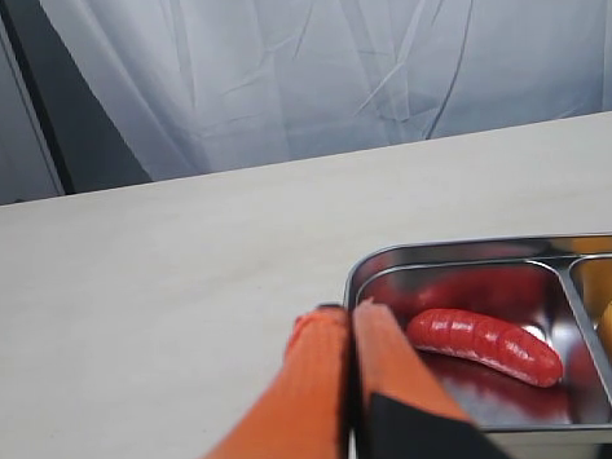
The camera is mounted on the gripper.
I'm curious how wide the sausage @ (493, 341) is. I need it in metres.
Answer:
0.028 m
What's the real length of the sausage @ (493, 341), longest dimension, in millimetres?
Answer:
93 mm
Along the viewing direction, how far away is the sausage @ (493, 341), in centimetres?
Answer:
38.2 cm
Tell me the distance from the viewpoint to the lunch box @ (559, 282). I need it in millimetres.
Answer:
387 mm
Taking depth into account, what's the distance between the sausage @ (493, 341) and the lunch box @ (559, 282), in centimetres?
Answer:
5.4 cm
